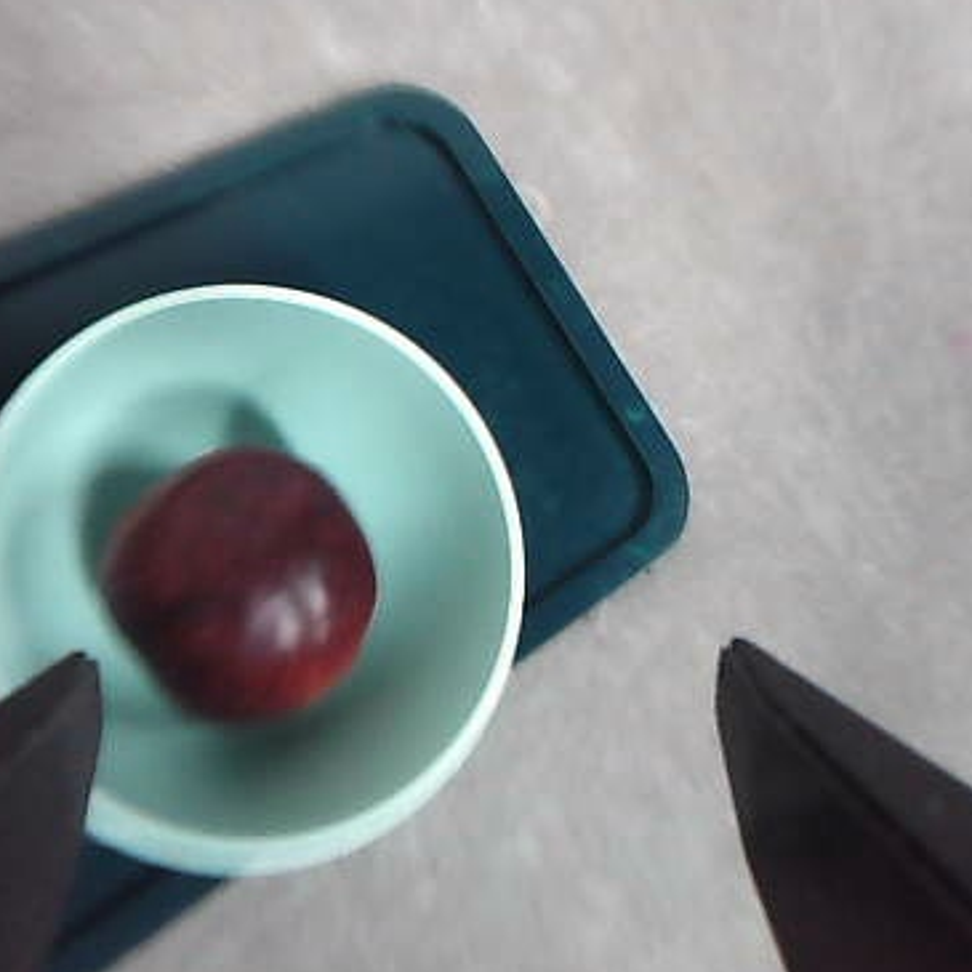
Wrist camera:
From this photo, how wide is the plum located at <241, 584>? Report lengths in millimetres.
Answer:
54
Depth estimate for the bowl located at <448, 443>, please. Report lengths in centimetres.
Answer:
29.3
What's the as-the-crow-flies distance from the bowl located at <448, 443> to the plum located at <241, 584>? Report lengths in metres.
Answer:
0.064
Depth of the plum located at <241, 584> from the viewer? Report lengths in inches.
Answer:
10.2
